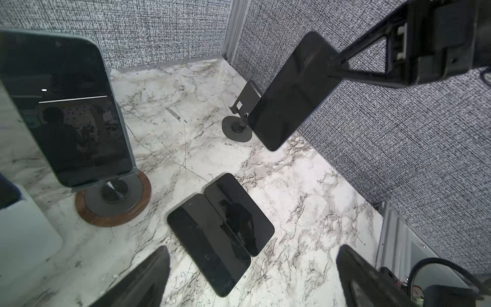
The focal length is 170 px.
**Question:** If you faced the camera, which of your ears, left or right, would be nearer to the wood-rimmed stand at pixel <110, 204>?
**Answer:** right

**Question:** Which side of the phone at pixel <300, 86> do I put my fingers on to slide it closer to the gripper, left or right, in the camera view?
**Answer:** right

